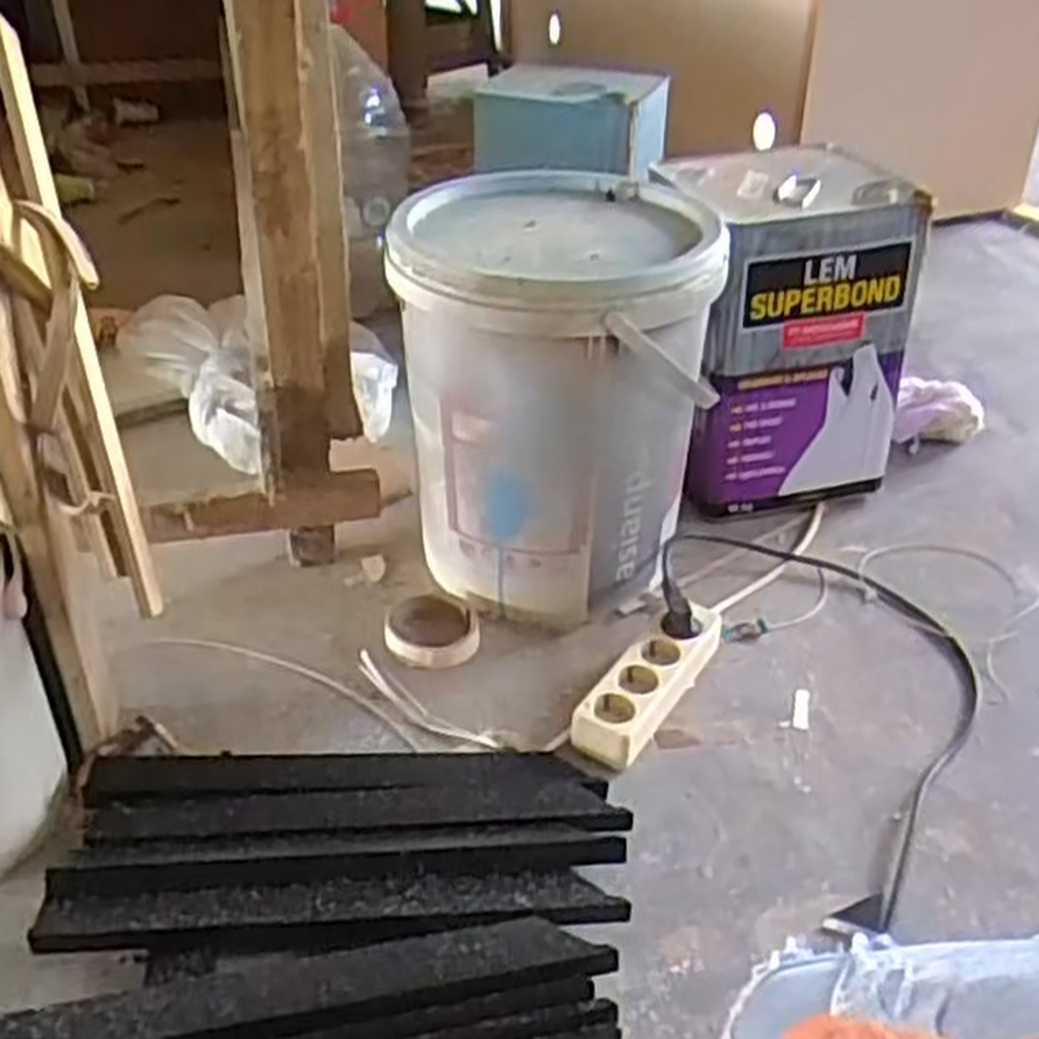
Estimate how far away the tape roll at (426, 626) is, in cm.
110.0
